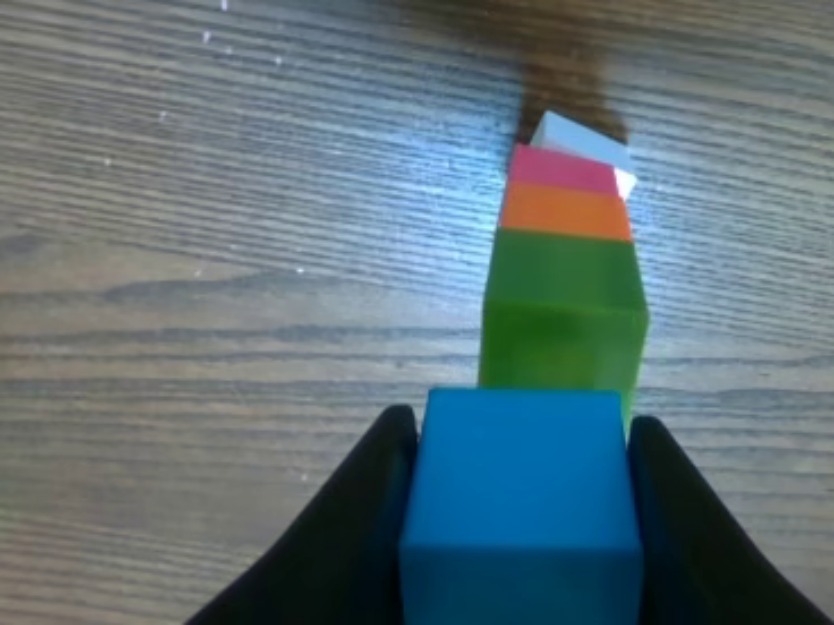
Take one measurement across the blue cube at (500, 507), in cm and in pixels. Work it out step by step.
Physical size ~ 2.3 cm
Edges: (409, 507), (633, 507)
Size in the image = 633 - 409 = 224 px
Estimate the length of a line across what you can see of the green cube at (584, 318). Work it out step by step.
Physical size ~ 2.6 cm
Edges: (486, 304), (648, 327)
Size in the image = sqrt((648 - 486)**2 + (327 - 304)**2) = 164 px
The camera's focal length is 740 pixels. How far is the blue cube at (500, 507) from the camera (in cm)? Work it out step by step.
Distance = focal length * physical size / size in the image = 740 * 2.3 / 224 = 7.6 cm
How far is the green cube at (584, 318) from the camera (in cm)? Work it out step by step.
Distance = focal length * physical size / size in the image = 740 * 2.6 / 164 = 11.7 cm
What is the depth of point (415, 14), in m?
0.20
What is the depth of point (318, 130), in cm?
21.4
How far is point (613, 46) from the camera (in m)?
0.20
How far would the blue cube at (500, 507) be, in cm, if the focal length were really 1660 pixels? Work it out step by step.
Distance = focal length * physical size / size in the image = 1660 * 2.3 / 224 = 17.0 cm
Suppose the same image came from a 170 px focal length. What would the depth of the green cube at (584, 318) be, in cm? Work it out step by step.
Distance = focal length * physical size / size in the image = 170 * 2.6 / 164 = 2.7 cm
